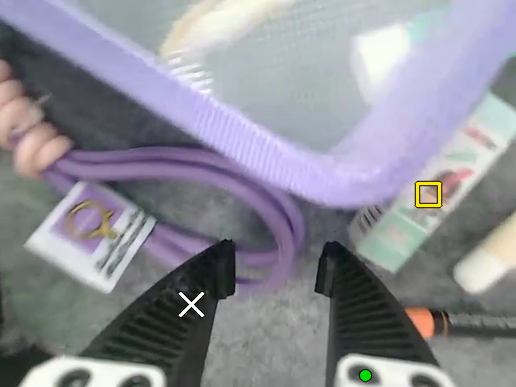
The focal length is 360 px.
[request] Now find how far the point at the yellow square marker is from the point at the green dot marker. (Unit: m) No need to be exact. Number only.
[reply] 0.06
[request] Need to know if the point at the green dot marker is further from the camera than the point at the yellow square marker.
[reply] nope
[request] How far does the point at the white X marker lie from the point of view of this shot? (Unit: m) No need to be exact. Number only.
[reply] 0.10
